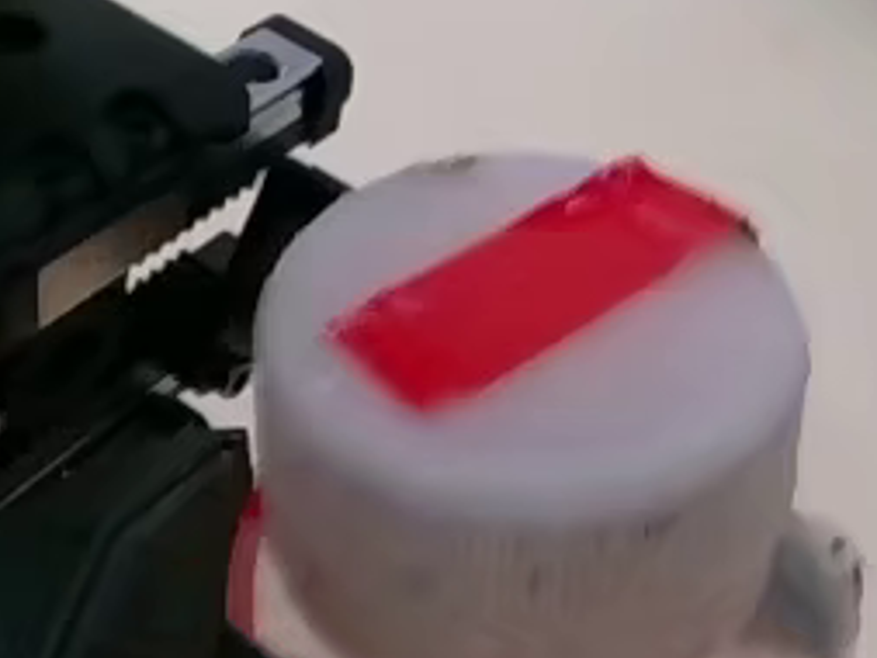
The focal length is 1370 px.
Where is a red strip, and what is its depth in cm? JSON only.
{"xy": [539, 282], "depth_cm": 10.1}
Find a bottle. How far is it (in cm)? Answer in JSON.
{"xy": [528, 548], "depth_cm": 9.9}
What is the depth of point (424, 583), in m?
0.10
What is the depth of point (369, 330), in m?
0.11
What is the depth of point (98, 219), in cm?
12.8
